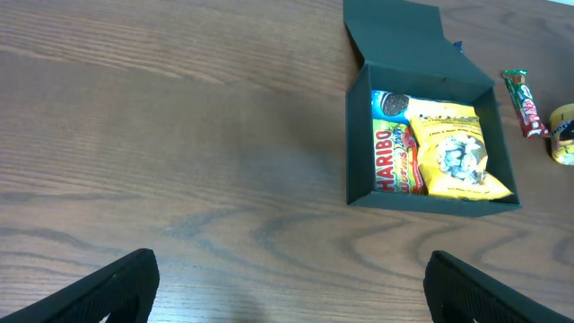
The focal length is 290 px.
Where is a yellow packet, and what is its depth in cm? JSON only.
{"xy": [453, 157], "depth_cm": 38.6}
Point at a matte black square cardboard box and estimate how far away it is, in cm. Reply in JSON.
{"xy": [415, 65], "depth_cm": 42.1}
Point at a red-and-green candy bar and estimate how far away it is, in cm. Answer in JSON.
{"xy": [533, 126], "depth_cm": 49.0}
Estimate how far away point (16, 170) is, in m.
0.35
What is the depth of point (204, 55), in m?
0.45
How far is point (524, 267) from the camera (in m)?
0.41
